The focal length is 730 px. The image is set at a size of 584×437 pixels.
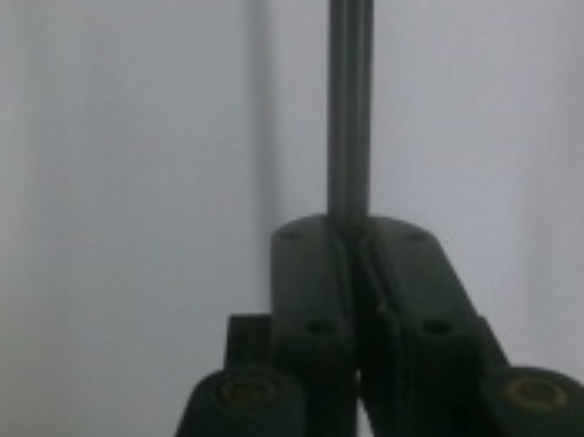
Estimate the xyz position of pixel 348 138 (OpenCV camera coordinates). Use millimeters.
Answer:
(8, -11, 96)

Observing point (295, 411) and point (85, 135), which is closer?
point (295, 411)

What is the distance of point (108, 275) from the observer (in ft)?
0.62

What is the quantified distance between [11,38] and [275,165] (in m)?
0.08

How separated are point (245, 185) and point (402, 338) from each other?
0.383 feet

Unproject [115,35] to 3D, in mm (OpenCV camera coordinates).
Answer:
(-47, -48, 191)

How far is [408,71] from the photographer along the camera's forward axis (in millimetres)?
184

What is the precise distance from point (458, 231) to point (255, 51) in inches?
2.72

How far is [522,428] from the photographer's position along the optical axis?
0.06 m

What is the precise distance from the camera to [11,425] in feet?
0.63

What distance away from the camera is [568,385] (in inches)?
2.73

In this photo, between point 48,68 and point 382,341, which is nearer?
point 382,341

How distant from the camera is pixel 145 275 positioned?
18.9cm

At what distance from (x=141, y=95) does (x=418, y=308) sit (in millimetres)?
132

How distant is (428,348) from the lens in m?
0.07

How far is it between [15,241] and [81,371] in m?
0.04

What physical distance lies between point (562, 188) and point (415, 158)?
0.120 feet

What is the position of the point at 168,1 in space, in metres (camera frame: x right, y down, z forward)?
(-0.032, -0.057, 0.190)

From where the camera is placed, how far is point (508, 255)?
18.0cm

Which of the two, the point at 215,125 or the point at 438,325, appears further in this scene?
the point at 215,125

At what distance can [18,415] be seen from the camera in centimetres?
19.1
